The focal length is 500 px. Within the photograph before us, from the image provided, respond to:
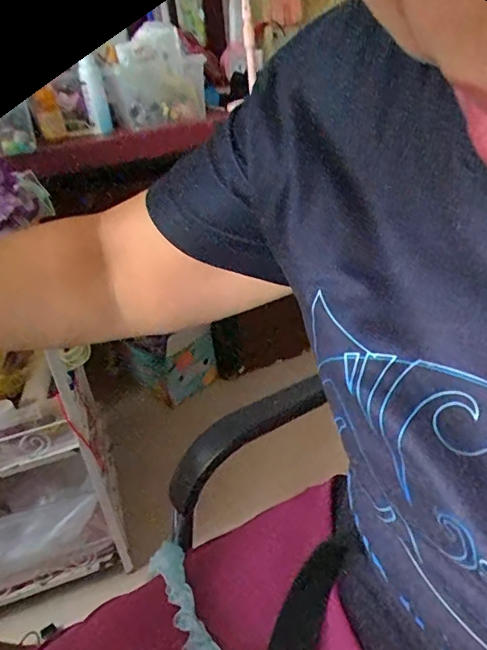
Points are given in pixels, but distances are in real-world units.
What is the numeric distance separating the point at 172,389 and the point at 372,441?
121.5 centimetres

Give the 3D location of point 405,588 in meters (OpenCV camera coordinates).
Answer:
(0.084, 0.137, 0.259)

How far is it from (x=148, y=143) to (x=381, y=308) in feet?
2.88

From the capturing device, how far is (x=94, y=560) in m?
0.97

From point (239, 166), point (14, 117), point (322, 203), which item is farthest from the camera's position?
point (14, 117)

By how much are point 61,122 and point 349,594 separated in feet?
3.18

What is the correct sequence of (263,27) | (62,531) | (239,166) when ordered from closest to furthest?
(239,166) → (62,531) → (263,27)

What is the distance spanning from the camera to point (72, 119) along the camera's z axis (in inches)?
40.12

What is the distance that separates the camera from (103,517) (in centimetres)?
97.7

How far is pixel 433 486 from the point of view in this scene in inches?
8.08

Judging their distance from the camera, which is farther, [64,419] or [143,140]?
[143,140]

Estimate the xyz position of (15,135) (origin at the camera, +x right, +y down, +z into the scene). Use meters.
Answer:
(-0.371, -0.308, 0.813)

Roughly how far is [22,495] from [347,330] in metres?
0.84

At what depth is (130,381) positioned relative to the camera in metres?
1.25

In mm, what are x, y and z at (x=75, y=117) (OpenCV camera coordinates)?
(-349, -431, 1036)

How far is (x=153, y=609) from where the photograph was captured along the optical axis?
42.2 cm

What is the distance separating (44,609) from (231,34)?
1.35 meters

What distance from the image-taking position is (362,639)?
0.31 meters

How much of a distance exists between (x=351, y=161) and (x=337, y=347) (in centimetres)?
9.3

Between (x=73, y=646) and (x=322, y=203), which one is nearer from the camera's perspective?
(x=322, y=203)

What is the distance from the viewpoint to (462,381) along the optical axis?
0.21 m

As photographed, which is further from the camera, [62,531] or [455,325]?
[62,531]

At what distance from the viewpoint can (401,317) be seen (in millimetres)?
235
